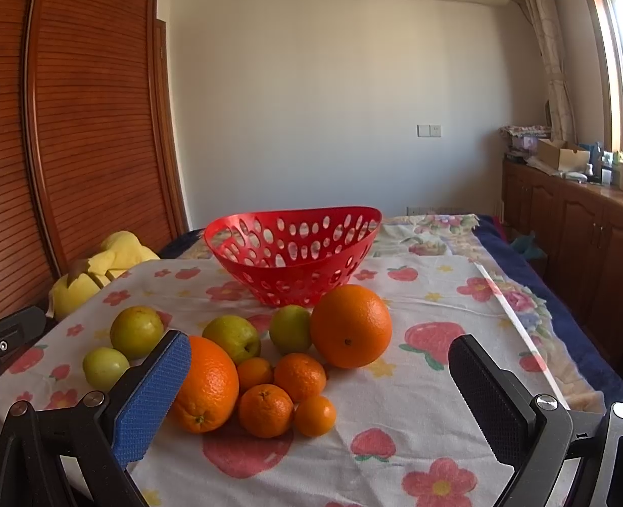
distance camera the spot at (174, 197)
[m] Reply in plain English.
The spot at (174, 197) is at a depth of 1.44 metres.
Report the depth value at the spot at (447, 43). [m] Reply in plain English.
From the viewpoint of this photo, the spot at (447, 43) is 1.67 metres away.
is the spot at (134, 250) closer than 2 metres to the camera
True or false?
true
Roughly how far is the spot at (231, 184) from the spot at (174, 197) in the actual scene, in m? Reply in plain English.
A straight line from the spot at (231, 184) to the spot at (174, 197) would be 0.95 metres long.
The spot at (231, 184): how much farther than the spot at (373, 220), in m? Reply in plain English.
The distance from the camera to the spot at (231, 184) exceeds that to the spot at (373, 220) by 1.91 metres.
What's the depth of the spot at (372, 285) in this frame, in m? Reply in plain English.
The range from the camera to the spot at (372, 285) is 0.45 metres.
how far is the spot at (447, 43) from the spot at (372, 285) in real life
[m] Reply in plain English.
The spot at (372, 285) and the spot at (447, 43) are 2.13 metres apart.
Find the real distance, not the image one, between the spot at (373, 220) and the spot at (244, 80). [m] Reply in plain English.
From the spot at (373, 220) to the spot at (244, 80) it is 2.06 metres.
